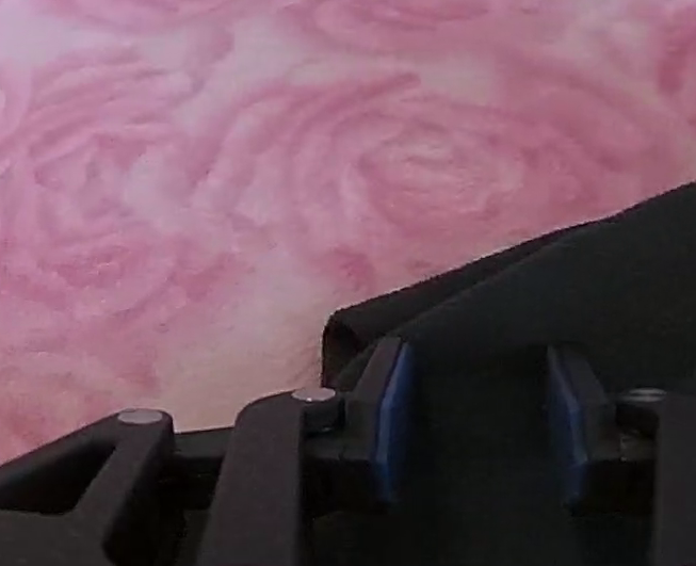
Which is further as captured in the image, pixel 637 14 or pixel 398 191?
pixel 637 14

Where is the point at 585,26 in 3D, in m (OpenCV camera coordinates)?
(0.088, -0.096, 0.278)

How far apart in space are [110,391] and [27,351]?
0.030m

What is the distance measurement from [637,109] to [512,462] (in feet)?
0.488

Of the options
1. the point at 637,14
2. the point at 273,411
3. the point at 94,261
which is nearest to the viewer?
the point at 273,411

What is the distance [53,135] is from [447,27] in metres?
0.149

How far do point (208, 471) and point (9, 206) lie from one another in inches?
7.11

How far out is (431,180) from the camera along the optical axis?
0.235 m

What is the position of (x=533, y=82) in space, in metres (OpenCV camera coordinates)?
(0.062, -0.068, 0.259)

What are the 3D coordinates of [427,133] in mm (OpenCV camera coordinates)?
(25, -47, 248)

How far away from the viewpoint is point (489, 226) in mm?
222

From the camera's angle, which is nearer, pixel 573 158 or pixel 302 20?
pixel 573 158

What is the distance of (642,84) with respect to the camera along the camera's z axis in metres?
0.253

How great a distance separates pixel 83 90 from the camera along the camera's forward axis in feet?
0.922

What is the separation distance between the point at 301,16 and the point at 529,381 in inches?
7.70

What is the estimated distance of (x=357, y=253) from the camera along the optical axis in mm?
221

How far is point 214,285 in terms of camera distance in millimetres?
218

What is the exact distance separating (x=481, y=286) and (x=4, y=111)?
0.205m

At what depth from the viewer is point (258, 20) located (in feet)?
0.976

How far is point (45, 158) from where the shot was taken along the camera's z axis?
0.259 meters

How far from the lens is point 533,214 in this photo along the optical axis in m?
0.222

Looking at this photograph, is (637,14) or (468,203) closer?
(468,203)

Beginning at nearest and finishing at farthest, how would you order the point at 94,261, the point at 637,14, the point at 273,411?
1. the point at 273,411
2. the point at 94,261
3. the point at 637,14
